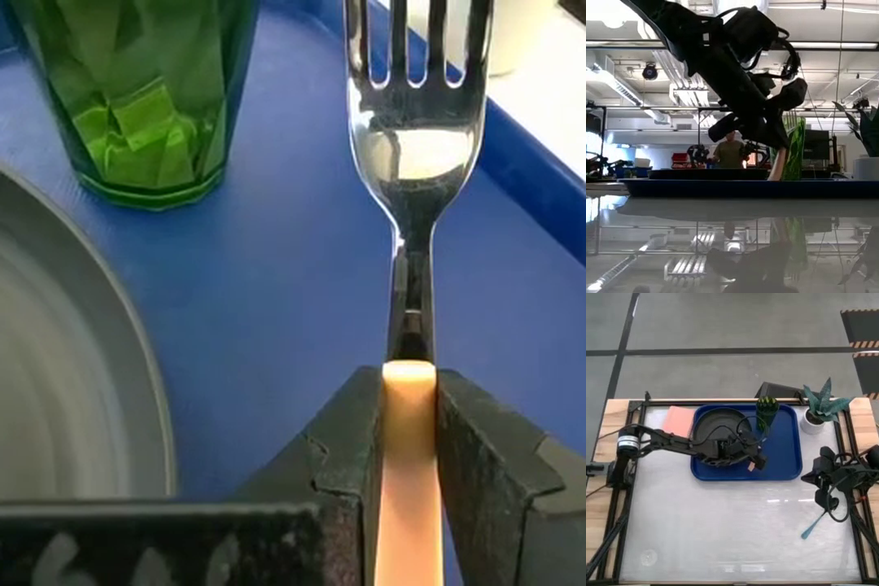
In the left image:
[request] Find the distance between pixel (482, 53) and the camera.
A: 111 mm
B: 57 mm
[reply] A
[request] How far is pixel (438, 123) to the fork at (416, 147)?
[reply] 8 mm
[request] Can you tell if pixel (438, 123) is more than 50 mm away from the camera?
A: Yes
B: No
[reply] A
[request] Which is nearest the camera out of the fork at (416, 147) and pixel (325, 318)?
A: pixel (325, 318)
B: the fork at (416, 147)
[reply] B
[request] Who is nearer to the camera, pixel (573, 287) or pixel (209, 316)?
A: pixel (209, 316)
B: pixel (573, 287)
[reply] A
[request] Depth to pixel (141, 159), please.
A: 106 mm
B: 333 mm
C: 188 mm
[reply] C
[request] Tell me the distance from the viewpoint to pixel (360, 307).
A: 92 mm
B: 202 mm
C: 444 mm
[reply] B
